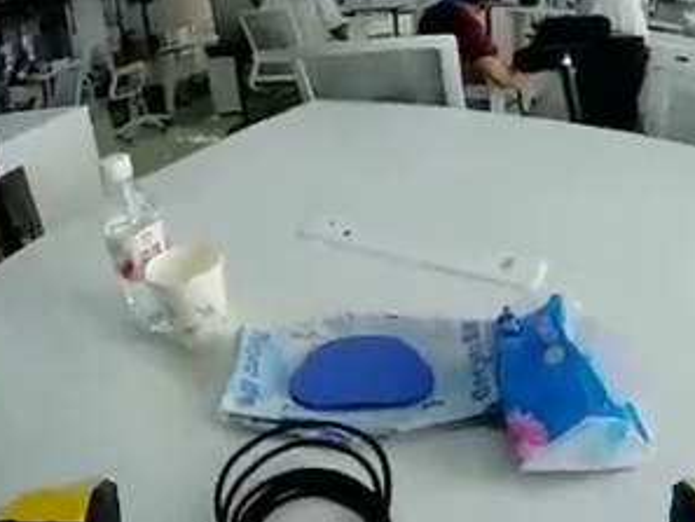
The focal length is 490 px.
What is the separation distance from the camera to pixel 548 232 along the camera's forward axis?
576 millimetres

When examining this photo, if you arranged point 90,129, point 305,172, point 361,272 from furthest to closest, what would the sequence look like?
point 90,129 → point 305,172 → point 361,272

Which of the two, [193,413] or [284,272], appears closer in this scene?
[193,413]

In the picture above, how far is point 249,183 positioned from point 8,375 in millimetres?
497

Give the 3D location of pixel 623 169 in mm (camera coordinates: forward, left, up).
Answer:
(728, -457, 155)

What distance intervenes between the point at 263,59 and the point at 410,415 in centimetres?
313.0

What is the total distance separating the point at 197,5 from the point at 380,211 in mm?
5549

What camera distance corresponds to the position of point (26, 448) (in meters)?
0.36

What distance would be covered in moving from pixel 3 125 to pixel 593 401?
3018 mm

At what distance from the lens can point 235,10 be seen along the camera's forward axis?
334.5cm

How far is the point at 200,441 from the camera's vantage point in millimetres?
366

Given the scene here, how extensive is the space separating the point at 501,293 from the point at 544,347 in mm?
145

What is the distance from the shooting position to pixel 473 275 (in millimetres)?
516

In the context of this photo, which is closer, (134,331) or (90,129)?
(134,331)

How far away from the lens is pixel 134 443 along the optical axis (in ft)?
1.20

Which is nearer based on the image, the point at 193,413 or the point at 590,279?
the point at 193,413

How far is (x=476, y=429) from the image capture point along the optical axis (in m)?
0.35

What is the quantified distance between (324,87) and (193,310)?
1.01 metres

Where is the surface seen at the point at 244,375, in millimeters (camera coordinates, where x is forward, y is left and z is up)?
(398, 86, -94)

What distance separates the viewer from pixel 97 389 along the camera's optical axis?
0.42 metres

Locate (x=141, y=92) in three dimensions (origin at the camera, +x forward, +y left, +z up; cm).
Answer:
(467.3, 216.7, 175.3)

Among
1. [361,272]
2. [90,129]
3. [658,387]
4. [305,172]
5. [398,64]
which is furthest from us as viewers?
[90,129]

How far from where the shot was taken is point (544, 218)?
608mm
